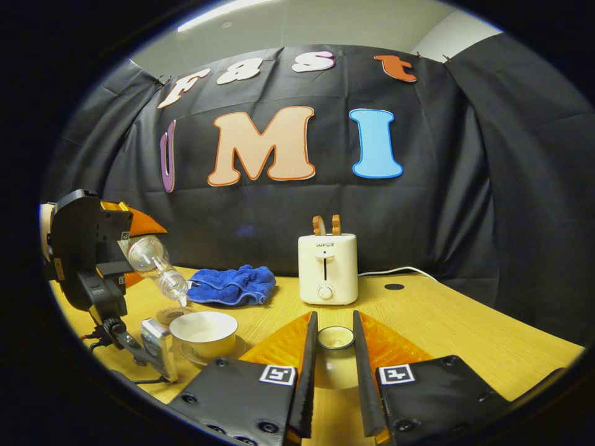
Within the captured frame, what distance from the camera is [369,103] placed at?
0.625 m

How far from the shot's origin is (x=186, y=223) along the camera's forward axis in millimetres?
730

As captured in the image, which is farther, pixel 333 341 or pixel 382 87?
pixel 382 87

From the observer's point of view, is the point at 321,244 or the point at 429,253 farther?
the point at 429,253

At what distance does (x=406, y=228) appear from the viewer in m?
0.593

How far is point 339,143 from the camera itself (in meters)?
0.642

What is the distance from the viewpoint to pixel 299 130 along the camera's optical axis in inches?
25.97

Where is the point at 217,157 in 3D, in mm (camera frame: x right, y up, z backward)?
(-316, 279, -691)

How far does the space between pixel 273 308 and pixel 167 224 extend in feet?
2.108

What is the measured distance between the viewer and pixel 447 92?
0.509m

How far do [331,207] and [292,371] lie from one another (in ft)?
2.030

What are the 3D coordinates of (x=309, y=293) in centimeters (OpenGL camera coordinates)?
(2.3, -18.1, -42.7)

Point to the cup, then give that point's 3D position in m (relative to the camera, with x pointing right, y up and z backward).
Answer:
(204, 331), at (-0.131, -0.155, -0.204)

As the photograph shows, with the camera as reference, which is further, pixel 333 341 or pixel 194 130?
pixel 194 130

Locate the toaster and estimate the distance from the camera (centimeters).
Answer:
(328, 269), 40.7 centimeters

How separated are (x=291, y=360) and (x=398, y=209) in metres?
0.633

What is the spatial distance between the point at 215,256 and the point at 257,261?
7.04 inches

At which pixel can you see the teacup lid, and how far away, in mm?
(334, 339), 113 mm

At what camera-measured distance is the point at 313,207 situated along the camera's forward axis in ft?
2.185

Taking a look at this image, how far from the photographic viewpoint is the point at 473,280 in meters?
0.479
